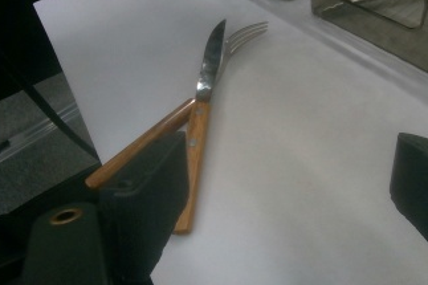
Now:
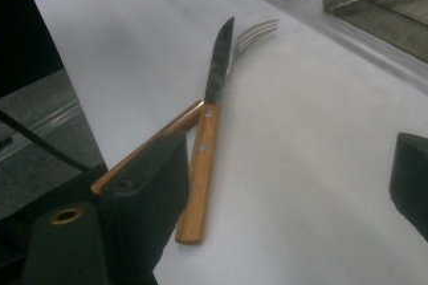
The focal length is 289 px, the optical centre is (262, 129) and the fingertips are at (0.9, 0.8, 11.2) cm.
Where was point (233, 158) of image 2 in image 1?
[223, 153]
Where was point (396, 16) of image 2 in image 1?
[380, 18]
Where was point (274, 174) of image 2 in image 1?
[263, 168]
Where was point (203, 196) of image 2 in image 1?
[192, 189]
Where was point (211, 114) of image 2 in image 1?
[201, 111]
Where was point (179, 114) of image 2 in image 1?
[171, 112]
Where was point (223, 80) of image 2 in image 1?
[214, 79]
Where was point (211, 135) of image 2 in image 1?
[201, 131]
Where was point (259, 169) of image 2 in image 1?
[247, 163]
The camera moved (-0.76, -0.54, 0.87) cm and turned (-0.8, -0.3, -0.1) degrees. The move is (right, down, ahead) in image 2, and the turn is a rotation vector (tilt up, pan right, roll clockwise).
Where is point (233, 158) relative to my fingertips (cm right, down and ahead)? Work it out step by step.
Match in image 1: (223, 153)
Lens distortion: small
Corrected for the turn = (223, 153) rotated by (0.8, 0.3, 0.1) degrees = (225, 149)
Disparity in y = 149 − 158 = -9 px, too small to triangulate
Estimated depth ≈ 20.4 cm
Right of the camera = (x − centre x) × depth / focal length = (233 − 262) × 20.4 / 289 = -2.0 cm
Down from the camera = (y − centre y) × depth / focal length = (158 − 129) × 20.4 / 289 = 2.0 cm
Offset = (right, down, depth) − fingertips = (-2.0, 2.0, 20.4) − (0.9, 0.8, 11.2) = (-2.9, 1.2, 9.2) cm
Would the fingertips close on that exact spot? no
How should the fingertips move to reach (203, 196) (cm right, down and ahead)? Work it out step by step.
Match in image 1: (192, 189)
Lens distortion: small
Corrected for the turn = (192, 189) rotated by (0.8, 0.3, 0.1) degrees = (194, 185)
Disparity in y = 185 − 196 = -11 px
Pixels from centre = 185 − 129 = 56 px
Depth = (focal length × move down − pixels from centre × move ahead) / disparity = (289 × (-0.54) − 56 × 0.87) / (-11) = (-156.06 − 48.72) / (-11) = -204.78 / (-11) = 18.6 cm
Right of the camera = (x − centre x) × depth / focal length = (203 − 262) × 18.6 / 289 = -3.8 cm
Down from the camera = (y − centre y) × depth / focal length = (196 − 129) × 18.6 / 289 = 4.3 cm
Offset = (right, down, depth) − fingertips = (-3.8, 4.3, 18.6) − (0.9, 0.8, 11.2) = (-4.7, 3.5, 7.4) cm
Would the fingertips close on that exact spot? no
